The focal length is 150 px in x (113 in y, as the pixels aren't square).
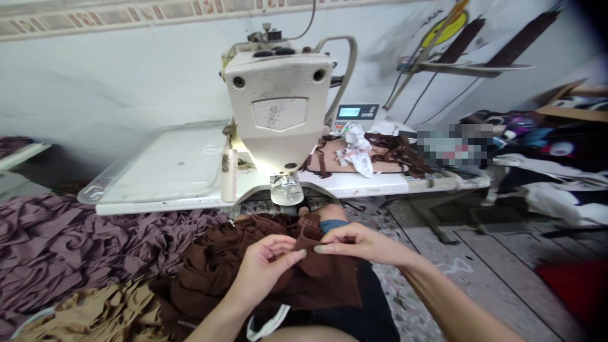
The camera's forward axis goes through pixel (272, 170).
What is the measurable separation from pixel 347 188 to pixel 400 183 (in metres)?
0.162

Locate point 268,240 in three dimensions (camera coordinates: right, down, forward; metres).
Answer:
(-0.007, 0.165, 0.267)

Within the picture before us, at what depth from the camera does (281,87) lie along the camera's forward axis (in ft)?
0.379

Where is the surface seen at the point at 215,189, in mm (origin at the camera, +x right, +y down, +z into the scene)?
(-180, 78, 481)

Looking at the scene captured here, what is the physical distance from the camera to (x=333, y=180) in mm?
474

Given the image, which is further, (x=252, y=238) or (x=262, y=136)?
(x=252, y=238)

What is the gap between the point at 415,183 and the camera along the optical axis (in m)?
0.451

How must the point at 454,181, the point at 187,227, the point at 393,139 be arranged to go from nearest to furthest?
the point at 454,181
the point at 393,139
the point at 187,227

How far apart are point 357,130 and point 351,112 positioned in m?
0.118

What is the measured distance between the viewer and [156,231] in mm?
853

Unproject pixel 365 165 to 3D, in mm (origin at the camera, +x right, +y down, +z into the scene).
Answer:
(298, -25, 478)

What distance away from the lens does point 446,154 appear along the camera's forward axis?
0.451m

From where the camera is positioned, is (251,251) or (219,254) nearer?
(251,251)

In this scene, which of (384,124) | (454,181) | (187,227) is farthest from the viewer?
(187,227)

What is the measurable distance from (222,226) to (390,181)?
0.561m

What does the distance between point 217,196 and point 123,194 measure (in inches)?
12.65

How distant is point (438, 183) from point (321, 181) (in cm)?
34.4

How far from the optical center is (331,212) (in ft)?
1.812

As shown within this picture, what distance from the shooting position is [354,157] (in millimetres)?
503

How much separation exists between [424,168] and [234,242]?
0.643 m

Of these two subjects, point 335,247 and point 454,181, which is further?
point 454,181

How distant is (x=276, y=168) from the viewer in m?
0.217

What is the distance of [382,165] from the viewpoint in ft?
1.570
